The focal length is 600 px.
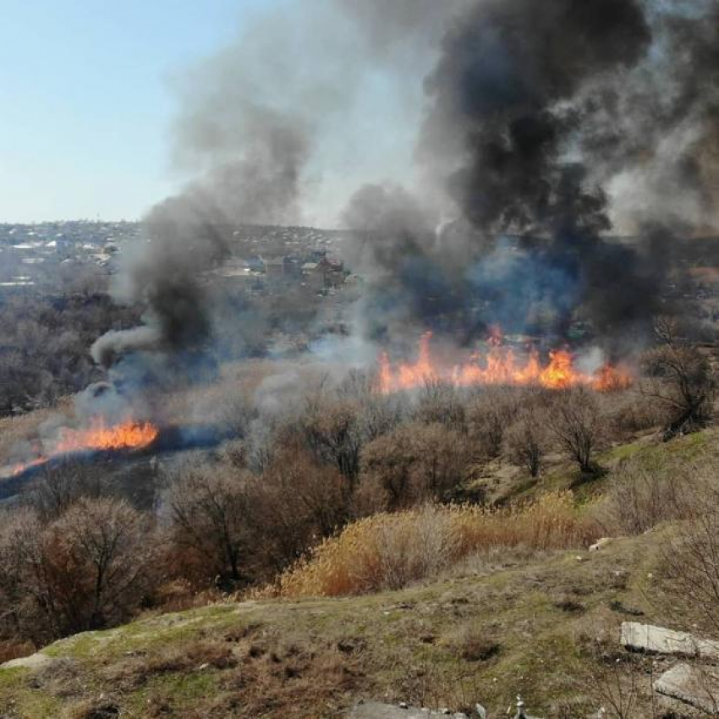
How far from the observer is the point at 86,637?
968cm

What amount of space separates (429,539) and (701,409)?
20907 millimetres

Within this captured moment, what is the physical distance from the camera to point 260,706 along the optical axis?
679 centimetres

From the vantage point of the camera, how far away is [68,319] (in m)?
63.8

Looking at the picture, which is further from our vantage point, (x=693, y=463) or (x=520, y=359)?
(x=520, y=359)

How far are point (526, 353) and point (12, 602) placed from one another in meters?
37.1

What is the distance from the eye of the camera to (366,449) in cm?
3197

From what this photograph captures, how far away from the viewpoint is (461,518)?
50.6ft

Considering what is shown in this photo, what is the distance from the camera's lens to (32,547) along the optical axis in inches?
796

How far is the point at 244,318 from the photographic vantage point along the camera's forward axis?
61812 millimetres

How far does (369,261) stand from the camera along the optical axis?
5059 centimetres

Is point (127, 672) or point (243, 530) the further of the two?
point (243, 530)

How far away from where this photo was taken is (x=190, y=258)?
40812 mm

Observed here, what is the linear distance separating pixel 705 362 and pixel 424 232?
22.4 metres

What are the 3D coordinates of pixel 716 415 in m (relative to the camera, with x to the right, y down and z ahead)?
(16.42, 2.58, 27.42)

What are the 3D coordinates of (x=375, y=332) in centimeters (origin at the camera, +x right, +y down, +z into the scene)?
(132, -224, 5019)

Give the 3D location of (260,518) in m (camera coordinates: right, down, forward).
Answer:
(-4.21, 6.75, 25.27)

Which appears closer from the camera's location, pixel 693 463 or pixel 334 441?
pixel 693 463

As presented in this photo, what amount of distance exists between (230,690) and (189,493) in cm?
1941

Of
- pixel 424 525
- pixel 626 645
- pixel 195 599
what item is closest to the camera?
pixel 626 645

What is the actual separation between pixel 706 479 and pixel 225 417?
112ft

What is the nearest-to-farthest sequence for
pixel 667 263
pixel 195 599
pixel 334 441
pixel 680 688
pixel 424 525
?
pixel 680 688 → pixel 424 525 → pixel 195 599 → pixel 334 441 → pixel 667 263

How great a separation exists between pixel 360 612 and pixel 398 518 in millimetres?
7303
